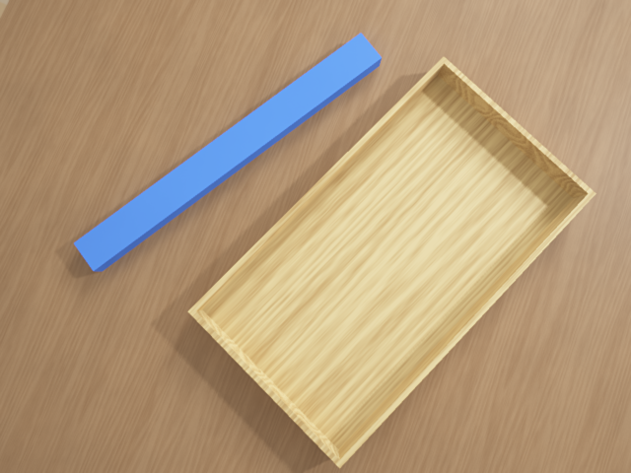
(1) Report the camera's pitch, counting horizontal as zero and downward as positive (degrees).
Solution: 84
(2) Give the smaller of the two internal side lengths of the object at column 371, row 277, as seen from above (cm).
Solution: 12.2
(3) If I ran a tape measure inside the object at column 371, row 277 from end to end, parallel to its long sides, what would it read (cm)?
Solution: 22.2
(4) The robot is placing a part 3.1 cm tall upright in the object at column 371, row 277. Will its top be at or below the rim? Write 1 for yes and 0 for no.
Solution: 0
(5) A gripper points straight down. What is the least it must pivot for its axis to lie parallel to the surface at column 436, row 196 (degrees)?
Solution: 90
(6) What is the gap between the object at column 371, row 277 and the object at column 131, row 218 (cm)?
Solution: 3.0
